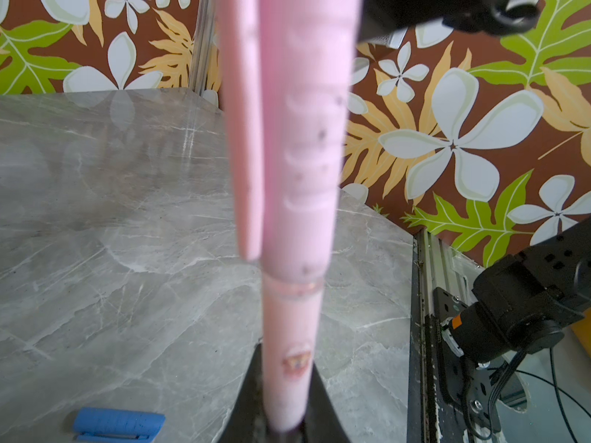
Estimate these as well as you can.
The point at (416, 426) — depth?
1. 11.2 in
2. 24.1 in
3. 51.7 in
1. 11.2 in
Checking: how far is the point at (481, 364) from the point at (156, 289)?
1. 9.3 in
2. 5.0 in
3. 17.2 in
3. 17.2 in
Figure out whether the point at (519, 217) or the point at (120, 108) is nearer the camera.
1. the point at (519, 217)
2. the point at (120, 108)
2. the point at (120, 108)
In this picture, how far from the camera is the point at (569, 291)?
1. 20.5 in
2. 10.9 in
2. 10.9 in
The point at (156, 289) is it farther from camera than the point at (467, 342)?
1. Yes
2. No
2. No
